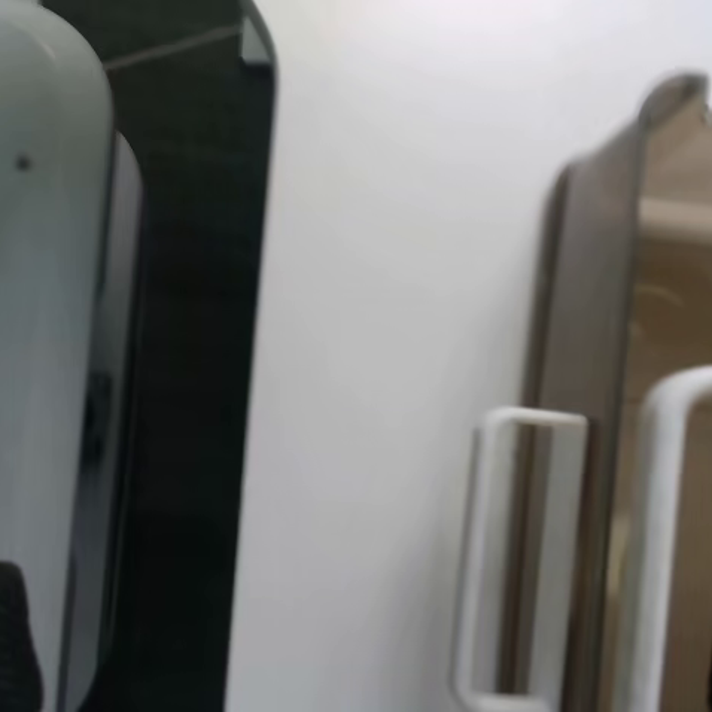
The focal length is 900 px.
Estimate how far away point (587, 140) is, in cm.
37.2
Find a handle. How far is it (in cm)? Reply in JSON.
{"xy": [560, 519], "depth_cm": 30.0}
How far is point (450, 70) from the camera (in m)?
0.369
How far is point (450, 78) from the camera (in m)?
0.368
